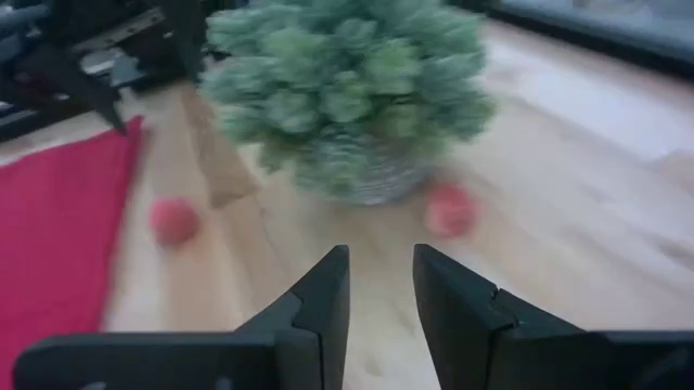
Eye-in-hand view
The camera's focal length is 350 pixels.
the red ball near [175, 221] distance to camera	24 centimeters.
true width of the red ball near [175, 221]	3 centimeters.
the potted plant near [341, 87] to the red ball near [175, 221] straight line	16 centimeters.
the potted plant observed depth	14 centimeters.
